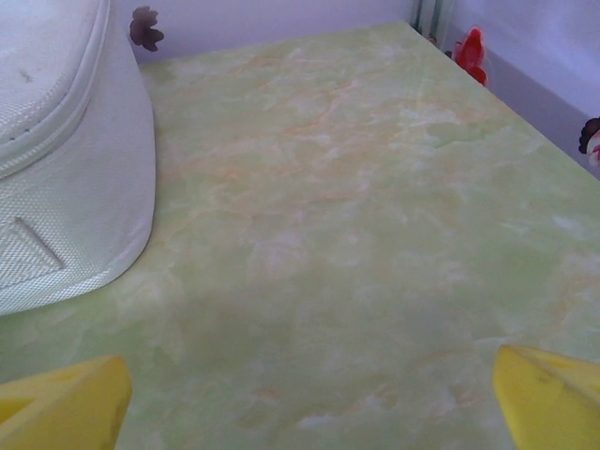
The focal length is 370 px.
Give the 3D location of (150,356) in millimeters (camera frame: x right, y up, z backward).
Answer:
(-70, -60, -166)

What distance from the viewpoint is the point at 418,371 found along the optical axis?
0.512 ft

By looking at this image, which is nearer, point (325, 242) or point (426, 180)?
point (325, 242)

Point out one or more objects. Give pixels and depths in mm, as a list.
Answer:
- white zip case [66,159]: 146 mm

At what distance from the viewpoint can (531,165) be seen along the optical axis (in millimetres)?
241

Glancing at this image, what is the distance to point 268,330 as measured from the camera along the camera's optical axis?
0.564ft

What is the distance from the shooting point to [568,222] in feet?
0.68

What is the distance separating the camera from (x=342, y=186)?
0.774ft

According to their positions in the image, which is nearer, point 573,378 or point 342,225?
point 573,378

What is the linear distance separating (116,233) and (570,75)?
359 millimetres

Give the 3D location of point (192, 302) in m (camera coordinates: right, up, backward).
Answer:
(-0.055, -0.039, -0.184)

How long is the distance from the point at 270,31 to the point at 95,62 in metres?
0.28

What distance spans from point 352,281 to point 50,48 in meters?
0.18

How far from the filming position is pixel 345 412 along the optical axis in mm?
147

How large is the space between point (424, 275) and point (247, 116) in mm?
189

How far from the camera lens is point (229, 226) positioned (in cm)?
21.7

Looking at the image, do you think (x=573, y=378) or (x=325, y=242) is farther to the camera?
(x=325, y=242)

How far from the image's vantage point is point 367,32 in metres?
0.40
